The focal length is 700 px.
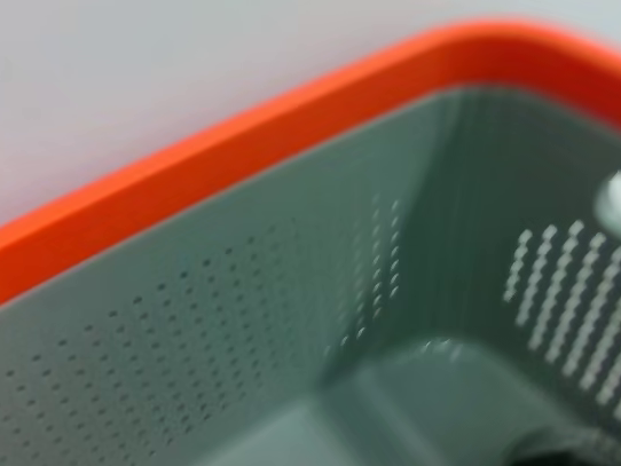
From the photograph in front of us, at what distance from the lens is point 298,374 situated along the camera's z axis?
36.4 cm

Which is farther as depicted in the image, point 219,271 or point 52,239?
point 219,271

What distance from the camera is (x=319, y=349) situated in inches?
14.12

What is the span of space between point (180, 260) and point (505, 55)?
0.146 metres

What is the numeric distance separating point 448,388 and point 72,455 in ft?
0.642

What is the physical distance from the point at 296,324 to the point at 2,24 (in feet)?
0.627

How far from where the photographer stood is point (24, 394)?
0.257 meters

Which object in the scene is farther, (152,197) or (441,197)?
(441,197)

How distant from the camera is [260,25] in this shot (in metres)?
0.242

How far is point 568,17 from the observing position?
0.357 m

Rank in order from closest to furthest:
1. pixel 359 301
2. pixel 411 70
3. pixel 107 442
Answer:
pixel 411 70 → pixel 107 442 → pixel 359 301

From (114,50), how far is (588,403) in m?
0.277

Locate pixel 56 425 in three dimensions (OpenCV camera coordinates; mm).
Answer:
(-102, 77, 279)

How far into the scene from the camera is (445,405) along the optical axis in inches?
14.78

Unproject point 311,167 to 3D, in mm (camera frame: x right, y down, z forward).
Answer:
(0, -25, 270)

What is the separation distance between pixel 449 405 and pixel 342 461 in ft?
0.215

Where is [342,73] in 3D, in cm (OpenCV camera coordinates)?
(1.2, -5.9, 25.8)

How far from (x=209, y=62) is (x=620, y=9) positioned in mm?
255

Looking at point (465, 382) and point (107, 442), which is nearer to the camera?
point (107, 442)

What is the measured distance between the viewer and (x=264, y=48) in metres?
0.250

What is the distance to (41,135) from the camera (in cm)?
21.8

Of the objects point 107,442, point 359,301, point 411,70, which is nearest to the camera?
point 411,70

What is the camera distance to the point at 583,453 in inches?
12.49
